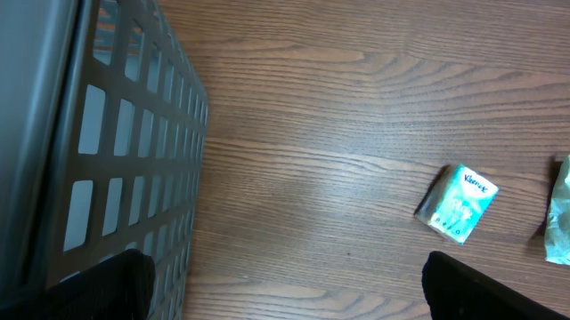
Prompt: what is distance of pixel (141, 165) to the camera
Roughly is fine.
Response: From where the picture was taken, pixel (141, 165) is about 0.15 m away.

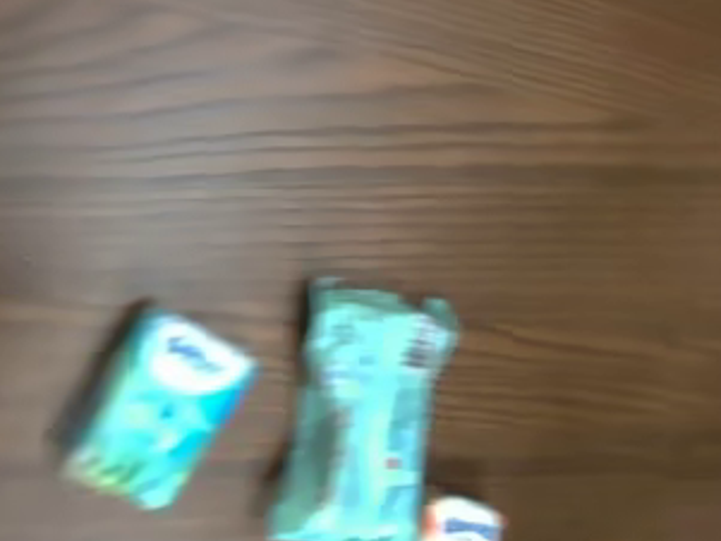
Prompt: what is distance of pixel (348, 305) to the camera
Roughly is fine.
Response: From where the picture was taken, pixel (348, 305) is about 0.35 m away.

